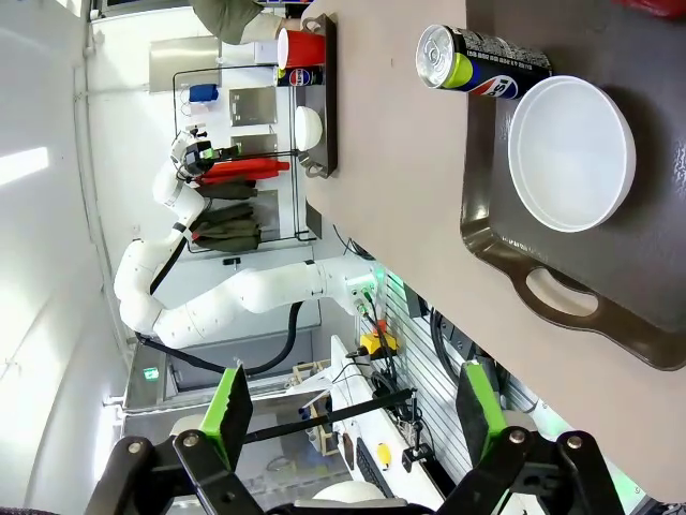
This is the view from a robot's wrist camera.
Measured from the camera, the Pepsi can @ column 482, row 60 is 9.7 inches away.
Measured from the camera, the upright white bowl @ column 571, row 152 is 10.9 inches away.
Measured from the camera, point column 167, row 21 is 117.5 inches away.
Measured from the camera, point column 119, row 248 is 143.8 inches away.
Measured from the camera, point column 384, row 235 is 27.3 inches away.
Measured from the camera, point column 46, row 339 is 81.9 inches away.
